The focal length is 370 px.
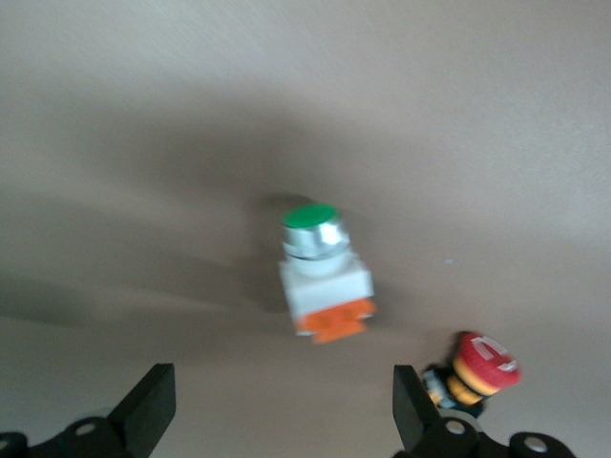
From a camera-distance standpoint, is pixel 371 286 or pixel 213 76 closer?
pixel 213 76

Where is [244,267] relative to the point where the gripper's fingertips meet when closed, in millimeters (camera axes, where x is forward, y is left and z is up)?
(27, 23, 44)

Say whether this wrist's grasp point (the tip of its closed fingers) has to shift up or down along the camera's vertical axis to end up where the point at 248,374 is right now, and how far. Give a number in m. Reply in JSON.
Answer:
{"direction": "down", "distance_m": 0.022}

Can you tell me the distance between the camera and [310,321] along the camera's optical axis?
0.180 meters

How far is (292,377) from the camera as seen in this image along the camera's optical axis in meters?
0.227

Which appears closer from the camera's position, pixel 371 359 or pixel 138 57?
pixel 138 57

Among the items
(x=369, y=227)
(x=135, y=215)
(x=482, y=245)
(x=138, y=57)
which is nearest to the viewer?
(x=138, y=57)

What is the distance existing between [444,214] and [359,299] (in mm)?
70

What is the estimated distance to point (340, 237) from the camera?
176 millimetres

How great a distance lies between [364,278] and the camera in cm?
17.9

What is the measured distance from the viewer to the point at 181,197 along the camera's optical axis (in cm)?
17.0

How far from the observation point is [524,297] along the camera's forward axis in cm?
24.3

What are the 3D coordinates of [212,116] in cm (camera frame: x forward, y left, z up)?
(16.0, 4.2, 5.0)

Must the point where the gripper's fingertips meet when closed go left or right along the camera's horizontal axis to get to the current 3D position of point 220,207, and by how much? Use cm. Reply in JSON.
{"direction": "left", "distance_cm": 3.2}

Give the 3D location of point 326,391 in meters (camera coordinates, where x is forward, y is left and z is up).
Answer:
(0.238, -0.012, -0.102)

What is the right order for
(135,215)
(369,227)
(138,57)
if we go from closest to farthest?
(138,57) → (135,215) → (369,227)

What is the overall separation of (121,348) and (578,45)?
279 mm

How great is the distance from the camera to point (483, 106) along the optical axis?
7.24 inches

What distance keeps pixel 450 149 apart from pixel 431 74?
0.039m

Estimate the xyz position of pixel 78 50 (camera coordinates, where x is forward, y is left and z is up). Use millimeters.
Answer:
(140, 88, 70)

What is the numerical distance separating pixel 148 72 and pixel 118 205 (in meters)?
0.059

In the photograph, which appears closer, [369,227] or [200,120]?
[200,120]

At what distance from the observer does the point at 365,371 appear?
0.782ft

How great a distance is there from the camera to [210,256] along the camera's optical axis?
185mm

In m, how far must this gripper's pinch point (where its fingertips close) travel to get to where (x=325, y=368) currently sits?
0.073

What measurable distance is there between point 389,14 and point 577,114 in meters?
0.120

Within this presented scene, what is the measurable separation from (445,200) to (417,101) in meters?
0.056
